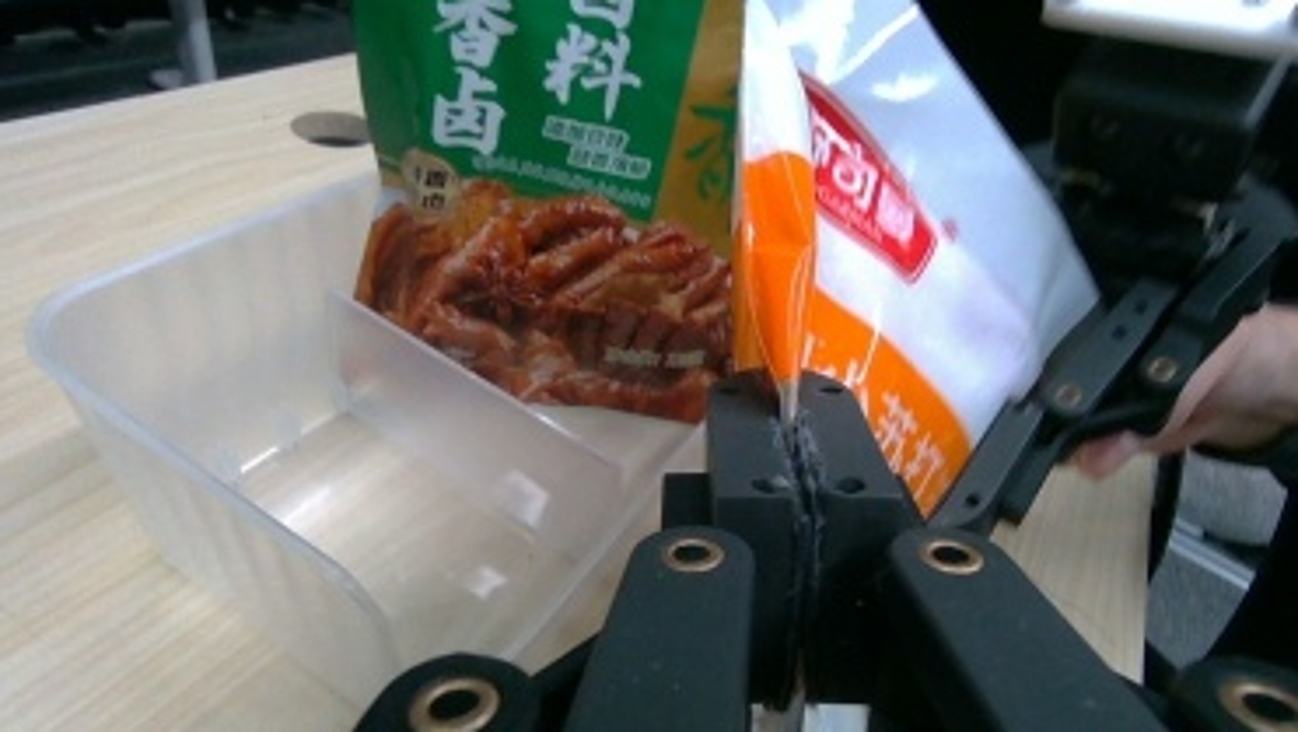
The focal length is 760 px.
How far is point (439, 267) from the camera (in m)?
0.27
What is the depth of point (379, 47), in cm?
23.3
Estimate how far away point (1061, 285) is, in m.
0.18
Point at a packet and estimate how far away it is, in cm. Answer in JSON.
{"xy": [551, 71], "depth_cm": 23.7}
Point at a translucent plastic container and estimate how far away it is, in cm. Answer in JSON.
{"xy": [400, 509], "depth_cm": 27.8}
